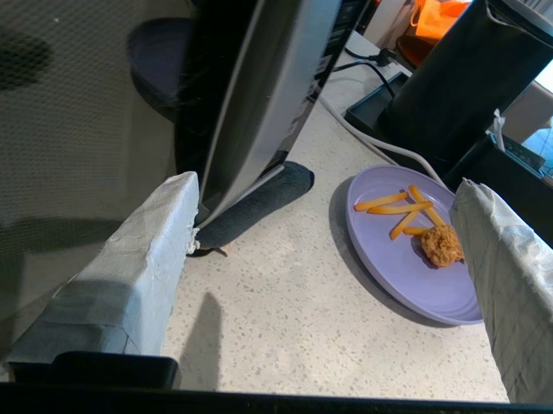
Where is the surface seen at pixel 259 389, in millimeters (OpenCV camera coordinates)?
(-11, 120, 244)

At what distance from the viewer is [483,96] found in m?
0.41

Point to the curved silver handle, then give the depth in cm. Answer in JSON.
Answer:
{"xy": [260, 108], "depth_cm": 20.1}

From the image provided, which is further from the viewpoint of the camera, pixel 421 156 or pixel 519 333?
pixel 421 156

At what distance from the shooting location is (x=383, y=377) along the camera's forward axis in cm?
26.9

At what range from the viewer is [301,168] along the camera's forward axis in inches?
14.68

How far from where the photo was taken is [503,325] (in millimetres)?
90

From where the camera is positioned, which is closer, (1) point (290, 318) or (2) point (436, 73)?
(1) point (290, 318)

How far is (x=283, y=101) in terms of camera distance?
208 mm

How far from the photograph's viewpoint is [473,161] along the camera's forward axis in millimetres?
444

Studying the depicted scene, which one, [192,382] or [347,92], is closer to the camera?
[192,382]

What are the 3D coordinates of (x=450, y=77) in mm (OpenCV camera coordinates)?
(203, -151, 427)

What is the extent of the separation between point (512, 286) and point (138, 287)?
0.09m

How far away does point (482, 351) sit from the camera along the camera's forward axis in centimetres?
32.1

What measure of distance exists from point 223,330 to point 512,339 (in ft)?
0.66

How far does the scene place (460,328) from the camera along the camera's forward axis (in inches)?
12.83

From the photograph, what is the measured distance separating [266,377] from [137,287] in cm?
19.1

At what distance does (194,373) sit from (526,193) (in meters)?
0.40
